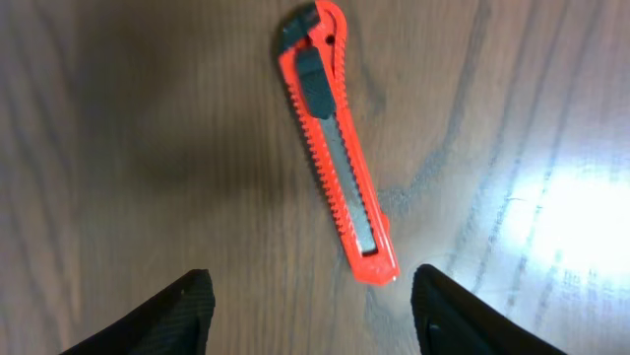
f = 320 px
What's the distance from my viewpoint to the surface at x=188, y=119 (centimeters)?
18.1 cm
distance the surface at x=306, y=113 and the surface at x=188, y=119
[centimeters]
7.0 cm
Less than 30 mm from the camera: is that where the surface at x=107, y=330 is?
no
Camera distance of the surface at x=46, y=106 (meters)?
0.193 m
